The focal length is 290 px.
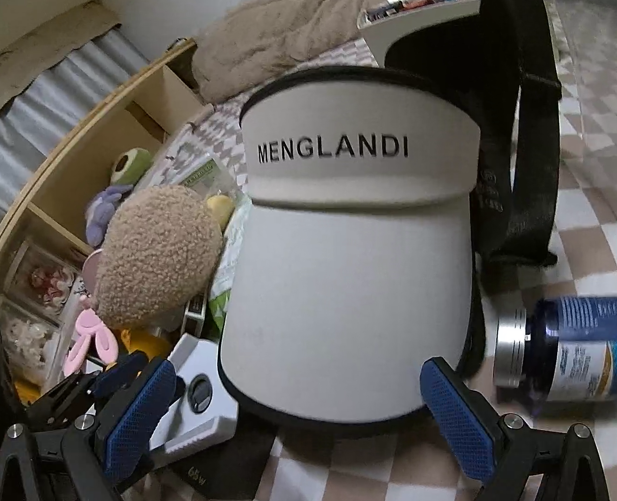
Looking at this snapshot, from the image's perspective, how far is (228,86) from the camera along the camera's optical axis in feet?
2.79

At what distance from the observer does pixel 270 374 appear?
4.29 inches

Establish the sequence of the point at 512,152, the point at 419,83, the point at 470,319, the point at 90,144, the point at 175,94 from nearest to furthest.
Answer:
the point at 419,83 → the point at 470,319 → the point at 512,152 → the point at 90,144 → the point at 175,94

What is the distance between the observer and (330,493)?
127 mm

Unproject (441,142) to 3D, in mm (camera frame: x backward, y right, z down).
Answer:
(-114, 59, -49)

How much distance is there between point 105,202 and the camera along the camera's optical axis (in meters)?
0.67

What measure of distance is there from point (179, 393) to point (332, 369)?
5.57 inches

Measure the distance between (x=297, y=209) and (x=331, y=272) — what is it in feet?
0.11

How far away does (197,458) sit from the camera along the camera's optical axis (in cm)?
14.2

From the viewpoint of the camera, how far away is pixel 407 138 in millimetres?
110

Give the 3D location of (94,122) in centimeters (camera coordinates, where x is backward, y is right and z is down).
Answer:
(-59.1, -58.7, -37.6)

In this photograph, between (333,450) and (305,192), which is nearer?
(305,192)

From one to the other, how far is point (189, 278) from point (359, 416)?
180 millimetres

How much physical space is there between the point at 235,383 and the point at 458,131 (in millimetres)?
159

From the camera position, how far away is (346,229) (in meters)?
0.12

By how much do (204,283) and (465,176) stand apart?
21.4cm

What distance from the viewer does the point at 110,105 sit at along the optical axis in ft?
2.08

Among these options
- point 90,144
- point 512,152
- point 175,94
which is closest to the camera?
point 512,152

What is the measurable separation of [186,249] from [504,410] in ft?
0.82

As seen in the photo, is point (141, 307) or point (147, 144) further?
point (147, 144)

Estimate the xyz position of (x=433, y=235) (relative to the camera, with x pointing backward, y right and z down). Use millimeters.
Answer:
(-118, 54, -7)

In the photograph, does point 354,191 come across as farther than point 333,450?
No

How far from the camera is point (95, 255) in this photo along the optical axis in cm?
37.7
